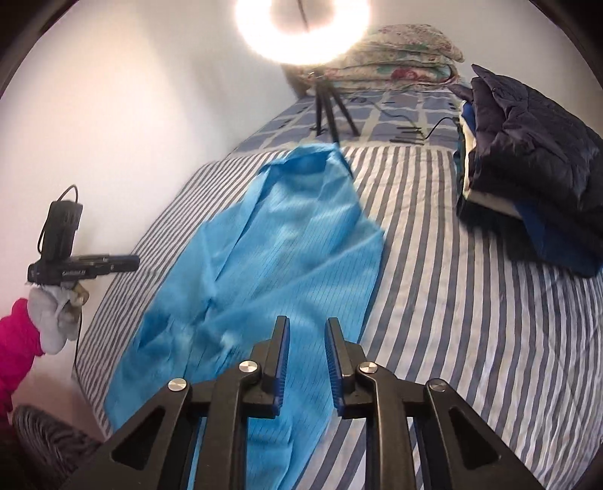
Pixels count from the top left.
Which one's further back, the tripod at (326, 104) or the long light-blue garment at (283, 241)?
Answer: tripod
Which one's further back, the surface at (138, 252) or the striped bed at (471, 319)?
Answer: surface at (138, 252)
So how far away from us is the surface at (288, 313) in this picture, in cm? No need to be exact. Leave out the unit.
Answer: 24
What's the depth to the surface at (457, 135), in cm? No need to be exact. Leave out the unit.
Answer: 41
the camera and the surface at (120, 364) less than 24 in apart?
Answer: Yes
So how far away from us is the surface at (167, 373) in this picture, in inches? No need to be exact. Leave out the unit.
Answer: 9
